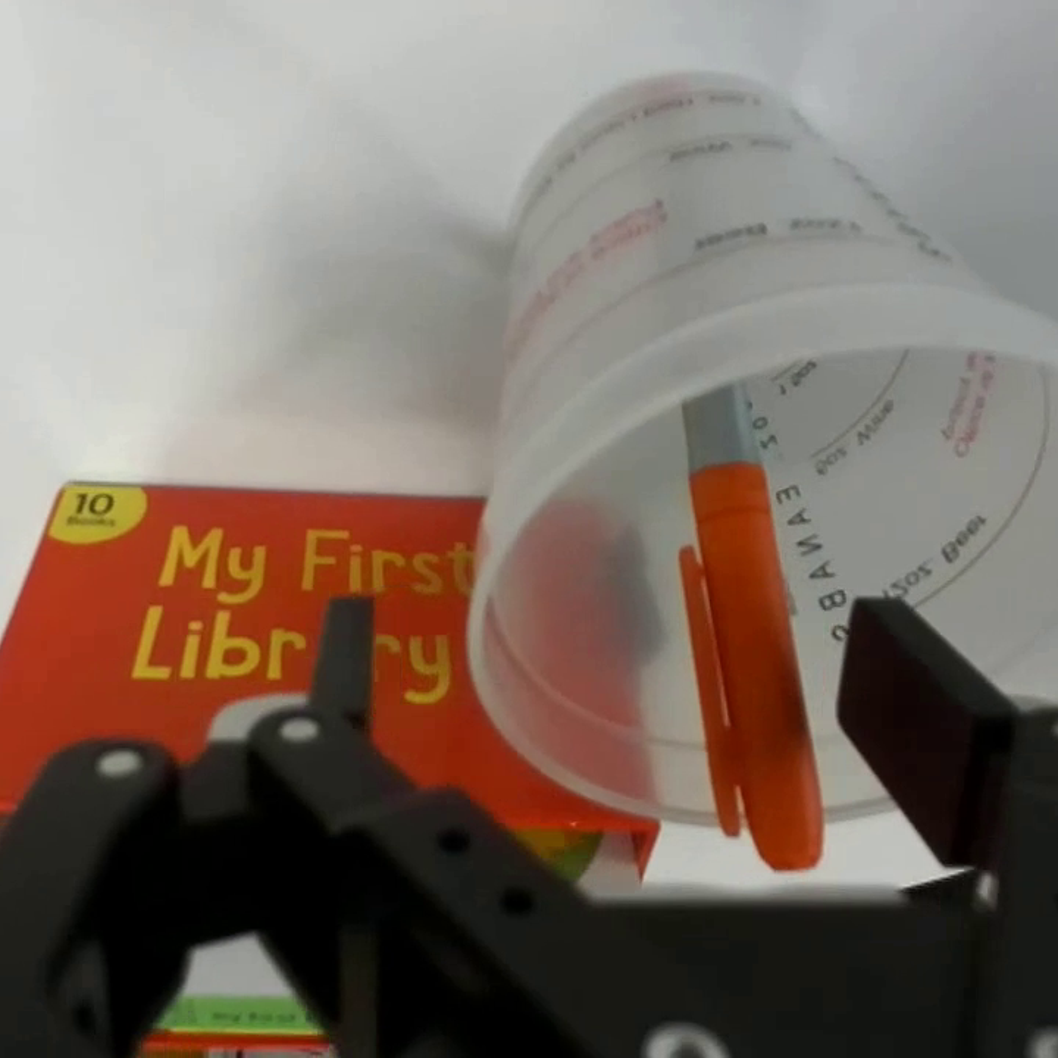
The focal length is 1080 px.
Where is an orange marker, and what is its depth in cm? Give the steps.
Position in the image: (761, 758)
Edges: (692, 639), (789, 624)
Size in the image = sqrt((789 - 692)**2 + (639 - 624)**2) = 98 px
Actual size ~ 1.6 cm
Depth = focal length * actual size / size in the image = 1080 * 1.6 / 98 = 17.6 cm
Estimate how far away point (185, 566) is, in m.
0.250
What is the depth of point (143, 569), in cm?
24.9
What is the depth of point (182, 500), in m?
0.268
